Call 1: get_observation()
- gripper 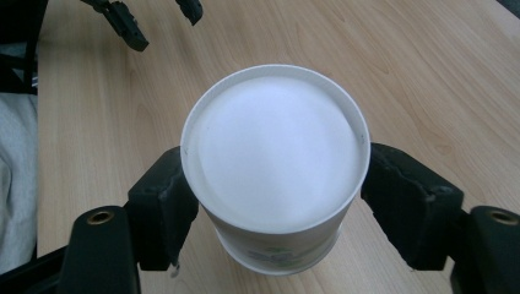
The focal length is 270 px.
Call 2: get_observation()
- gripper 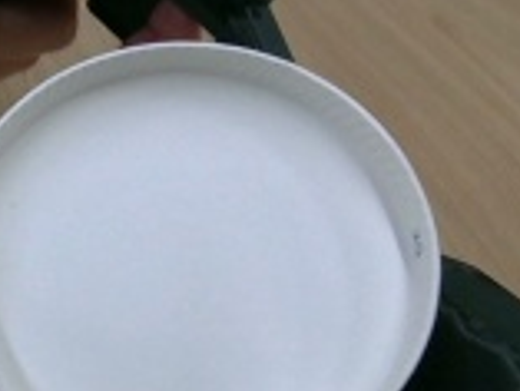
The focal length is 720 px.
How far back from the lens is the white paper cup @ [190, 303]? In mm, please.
83

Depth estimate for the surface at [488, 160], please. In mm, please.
323

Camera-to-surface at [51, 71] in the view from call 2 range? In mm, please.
399

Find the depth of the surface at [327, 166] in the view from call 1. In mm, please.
82

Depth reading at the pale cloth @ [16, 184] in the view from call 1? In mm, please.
290

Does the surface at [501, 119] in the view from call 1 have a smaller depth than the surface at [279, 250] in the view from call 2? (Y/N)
N

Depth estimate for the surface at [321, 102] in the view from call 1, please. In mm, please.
91

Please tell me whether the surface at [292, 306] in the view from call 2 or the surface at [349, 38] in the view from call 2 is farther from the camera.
surface at [349, 38] in the view from call 2

